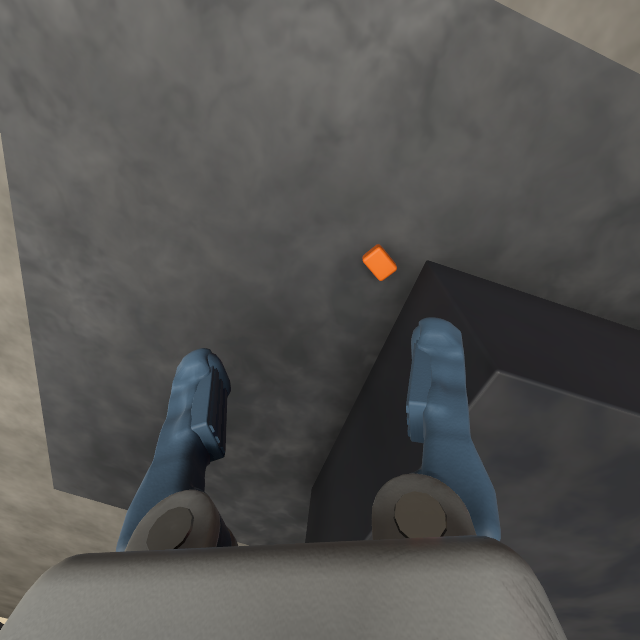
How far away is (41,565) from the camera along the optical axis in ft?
8.77

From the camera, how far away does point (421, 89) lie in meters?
0.22

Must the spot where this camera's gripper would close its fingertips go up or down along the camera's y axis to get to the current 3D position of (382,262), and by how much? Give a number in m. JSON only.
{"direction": "up", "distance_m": 0.065}

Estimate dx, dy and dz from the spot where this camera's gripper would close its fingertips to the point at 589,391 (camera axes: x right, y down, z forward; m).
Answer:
(0.134, 0.021, 0.028)

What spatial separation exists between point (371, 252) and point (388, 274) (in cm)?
2.5

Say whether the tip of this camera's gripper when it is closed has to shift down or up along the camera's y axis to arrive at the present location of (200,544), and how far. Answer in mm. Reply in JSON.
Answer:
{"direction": "down", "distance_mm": 30}

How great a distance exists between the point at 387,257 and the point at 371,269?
17 millimetres

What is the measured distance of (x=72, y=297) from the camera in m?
0.34

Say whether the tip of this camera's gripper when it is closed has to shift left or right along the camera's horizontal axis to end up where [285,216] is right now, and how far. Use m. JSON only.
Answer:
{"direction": "left", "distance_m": 0.029}

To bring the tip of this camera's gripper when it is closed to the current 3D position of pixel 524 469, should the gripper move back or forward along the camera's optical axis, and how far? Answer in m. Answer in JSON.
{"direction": "forward", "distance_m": 0.049}

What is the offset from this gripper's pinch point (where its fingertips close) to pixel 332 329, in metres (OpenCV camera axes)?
(0.015, -0.004, 0.203)

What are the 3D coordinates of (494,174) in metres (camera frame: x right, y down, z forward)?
(0.137, -0.114, 0.242)

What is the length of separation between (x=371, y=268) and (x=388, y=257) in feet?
0.06

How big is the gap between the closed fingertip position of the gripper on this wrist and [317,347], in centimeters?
21.7

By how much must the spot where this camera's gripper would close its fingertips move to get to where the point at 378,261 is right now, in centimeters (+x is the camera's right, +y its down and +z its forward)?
(5.3, -6.6, 14.8)

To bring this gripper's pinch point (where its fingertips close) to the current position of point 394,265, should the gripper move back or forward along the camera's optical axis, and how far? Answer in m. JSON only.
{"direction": "forward", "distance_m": 0.150}

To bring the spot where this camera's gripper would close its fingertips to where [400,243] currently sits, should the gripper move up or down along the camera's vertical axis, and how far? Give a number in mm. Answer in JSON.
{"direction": "up", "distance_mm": 82}

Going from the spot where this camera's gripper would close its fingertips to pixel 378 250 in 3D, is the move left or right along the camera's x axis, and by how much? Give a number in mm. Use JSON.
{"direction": "right", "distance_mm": 52}

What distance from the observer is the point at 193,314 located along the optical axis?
0.33 meters

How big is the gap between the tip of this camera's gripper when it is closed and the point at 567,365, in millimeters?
147
